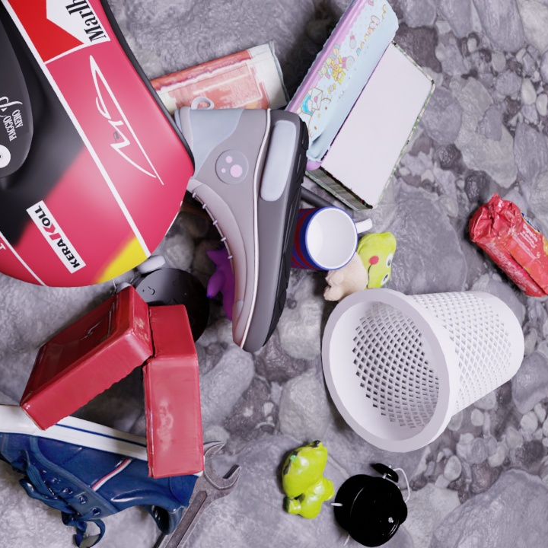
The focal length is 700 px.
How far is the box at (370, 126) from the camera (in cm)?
89.4
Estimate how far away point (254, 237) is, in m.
0.697
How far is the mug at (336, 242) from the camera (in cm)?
85.3
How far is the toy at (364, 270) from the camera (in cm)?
88.5
